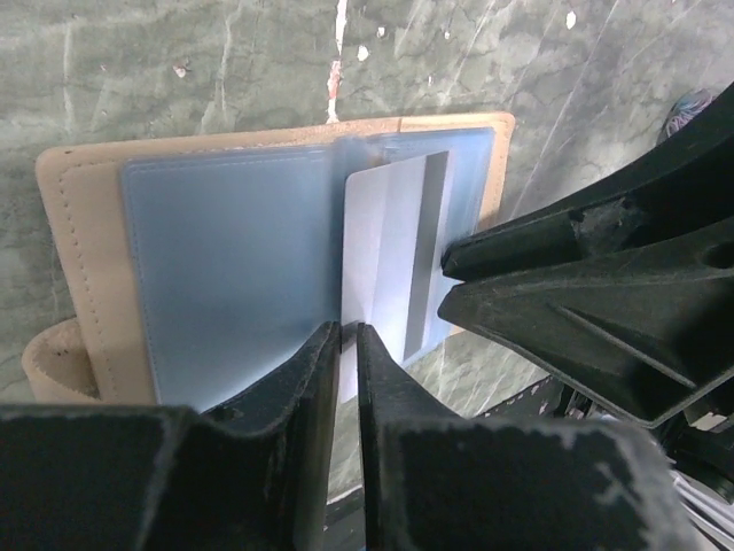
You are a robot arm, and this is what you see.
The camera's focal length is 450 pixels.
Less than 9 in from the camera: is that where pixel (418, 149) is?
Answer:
Yep
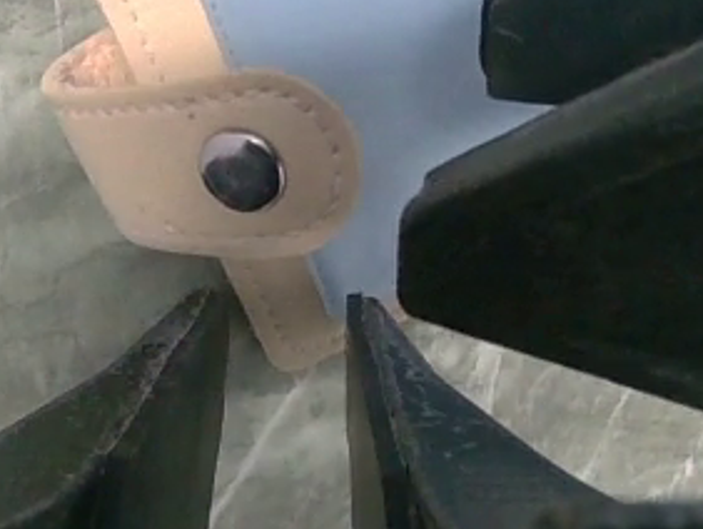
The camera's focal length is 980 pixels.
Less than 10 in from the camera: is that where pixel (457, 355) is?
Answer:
Yep
